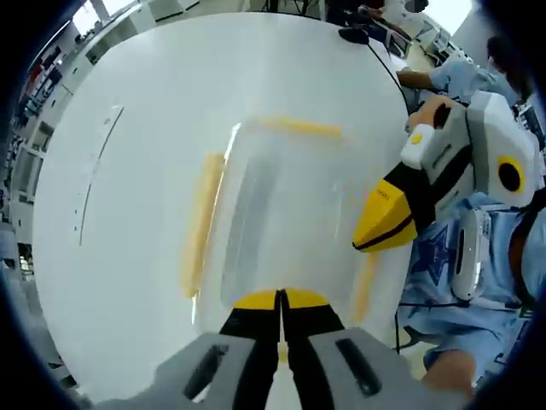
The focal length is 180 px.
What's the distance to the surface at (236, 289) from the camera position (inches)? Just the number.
7.4

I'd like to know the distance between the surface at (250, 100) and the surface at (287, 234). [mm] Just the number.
195

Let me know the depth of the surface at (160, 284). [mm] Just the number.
181

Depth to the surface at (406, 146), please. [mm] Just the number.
93

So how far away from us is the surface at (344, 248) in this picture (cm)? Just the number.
20.3

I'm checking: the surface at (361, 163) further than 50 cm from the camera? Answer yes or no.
No

